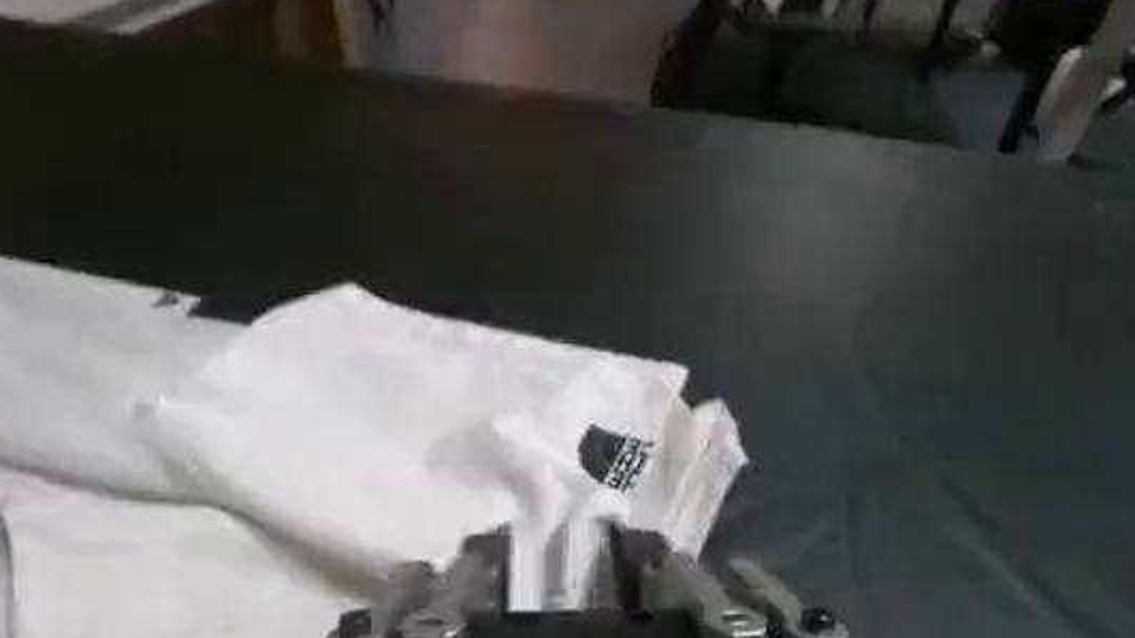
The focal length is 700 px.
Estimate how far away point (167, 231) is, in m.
0.411
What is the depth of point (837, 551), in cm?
25.0
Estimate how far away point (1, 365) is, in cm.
31.3
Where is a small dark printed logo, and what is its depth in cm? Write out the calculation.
Location: (615, 455)
Edges: (579, 450), (643, 468)
Size in pixels = √((643 - 579)² + (468 - 450)²) = 66 px
Actual size ≈ 2.4 cm
Depth = focal length × actual size / size in pixels = 700 × 2.4 / 66 = 25.5 cm
